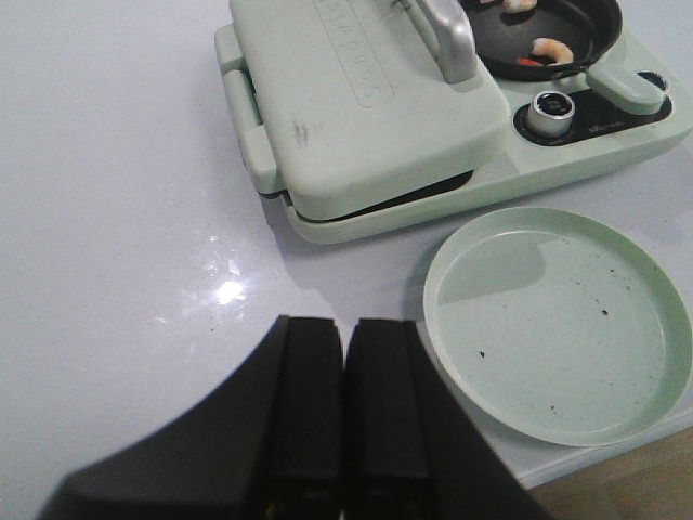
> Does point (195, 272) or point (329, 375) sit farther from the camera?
Point (195, 272).
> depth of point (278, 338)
Around 0.105 m.
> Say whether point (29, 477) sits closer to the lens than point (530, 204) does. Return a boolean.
True
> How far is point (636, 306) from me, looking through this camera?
Around 0.398 m.
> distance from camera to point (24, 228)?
Around 0.454 m.
